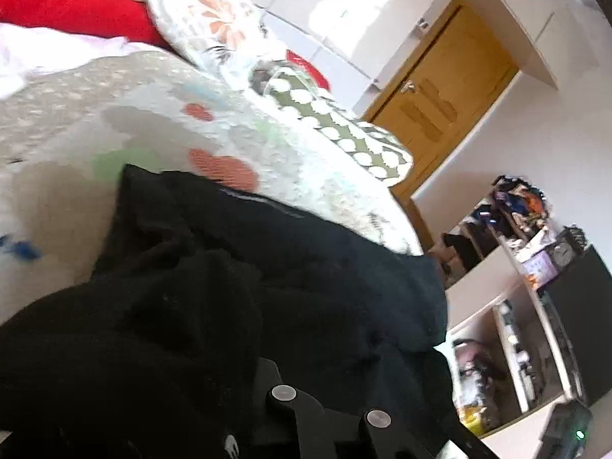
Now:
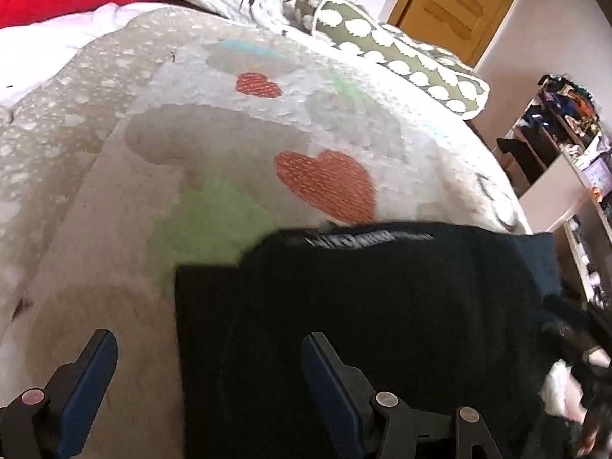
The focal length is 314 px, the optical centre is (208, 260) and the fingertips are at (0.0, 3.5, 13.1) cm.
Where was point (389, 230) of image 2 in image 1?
[260, 198]
